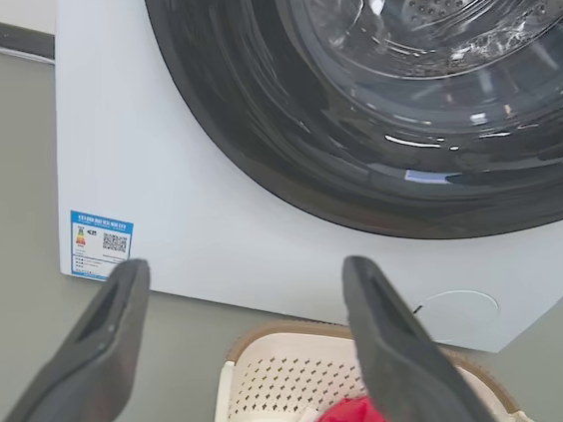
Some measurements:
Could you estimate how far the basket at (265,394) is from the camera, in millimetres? approx. 547 millimetres
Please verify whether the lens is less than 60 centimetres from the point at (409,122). yes
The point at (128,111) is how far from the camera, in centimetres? approx. 43 centimetres
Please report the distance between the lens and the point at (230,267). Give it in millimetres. approx. 587 millimetres
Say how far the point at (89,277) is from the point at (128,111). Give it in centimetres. approx. 26 centimetres
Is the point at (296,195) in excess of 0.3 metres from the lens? yes
